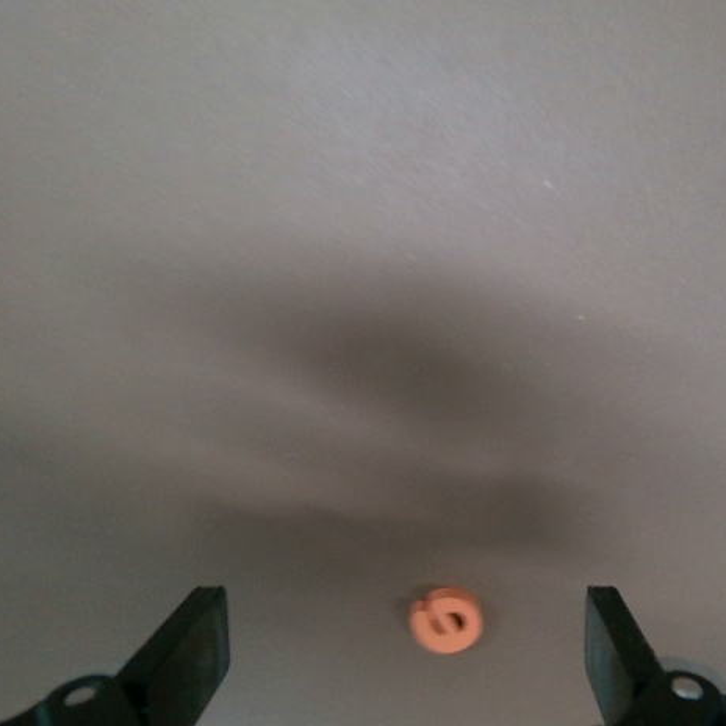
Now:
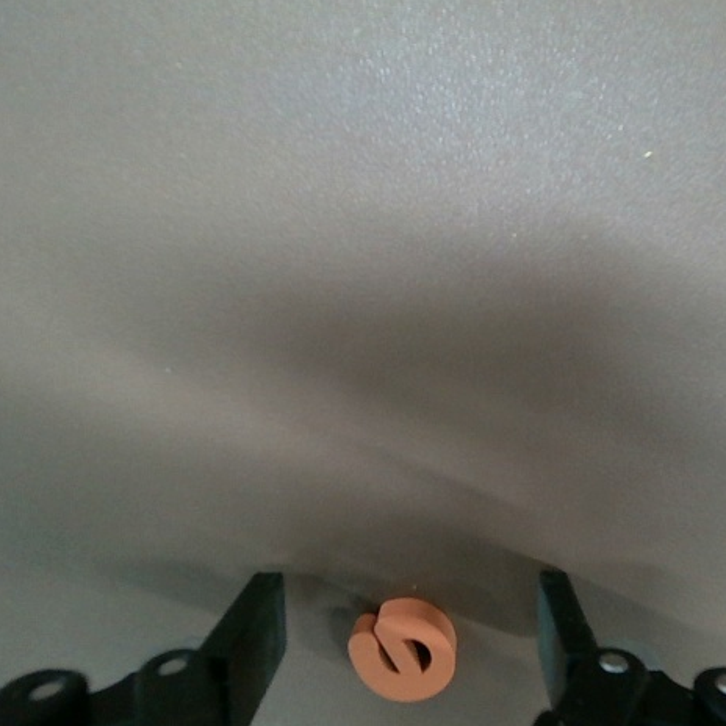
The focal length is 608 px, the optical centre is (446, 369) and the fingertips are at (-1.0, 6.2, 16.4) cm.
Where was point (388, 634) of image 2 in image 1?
[436, 611]
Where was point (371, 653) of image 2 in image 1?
[424, 623]
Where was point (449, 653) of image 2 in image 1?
[477, 619]
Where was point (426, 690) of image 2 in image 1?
[462, 644]
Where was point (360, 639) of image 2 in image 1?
[418, 614]
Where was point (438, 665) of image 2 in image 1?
[470, 628]
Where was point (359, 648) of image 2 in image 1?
[416, 621]
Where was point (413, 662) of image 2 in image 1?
[453, 627]
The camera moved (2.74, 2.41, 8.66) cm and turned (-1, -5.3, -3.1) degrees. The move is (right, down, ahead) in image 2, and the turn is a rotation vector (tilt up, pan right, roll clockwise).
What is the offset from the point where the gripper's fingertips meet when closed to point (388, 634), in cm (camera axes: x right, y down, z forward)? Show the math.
Same point in image 1: (436, 611)
Lens distortion: small
Corrected for the turn = (436, 611) rotated by (1, 5.3, 3.1) degrees = (479, 600)
Disparity in x = 479 - 388 = 91 px
Pixels from centre = 479 - 446 = 33 px
Depth = (focal length * move right - pixels from centre * move ahead) / disparity = (608 * 2.74 - 33 * 8.66) / 91 = (1665.92 - 285.78) / 91 = 1380.14 / 91 = 15.2 cm
Right of the camera = (x - centre x) * depth / focal length = (388 - 446) * 15.2 / 608 = -1.4 cm
Down from the camera = (y - centre y) * depth / focal length = (634 - 369) * 15.2 / 608 = 6.6 cm
Offset = (right, down, depth) - fingertips = (-1.4, 6.6, 15.2) - (-1.0, 6.2, 16.4) = (-0.4, 0.4, -1.2) cm
Between the fingers? yes
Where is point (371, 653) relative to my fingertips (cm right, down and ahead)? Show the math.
Same point in image 1: (424, 623)
Lens distortion: small
Corrected for the turn = (424, 623) rotated by (1, 5.3, 3.1) degrees = (467, 611)
Disparity in x = 467 - 371 = 96 px
Pixels from centre = 467 - 446 = 21 px
Depth = (focal length * move right - pixels from centre * move ahead) / disparity = (608 * 2.74 - 21 * 8.66) / 96 = (1665.92 - 181.86) / 96 = 1484.06 / 96 = 15.5 cm
Right of the camera = (x - centre x) * depth / focal length = (371 - 446) * 15.5 / 608 = -1.9 cm
Down from the camera = (y - centre y) * depth / focal length = (653 - 369) * 15.5 / 608 = 7.2 cm
Offset = (right, down, depth) - fingertips = (-1.9, 7.2, 15.5) - (-1.0, 6.2, 16.4) = (-0.9, 1.0, -0.9) cm
Between the fingers? yes
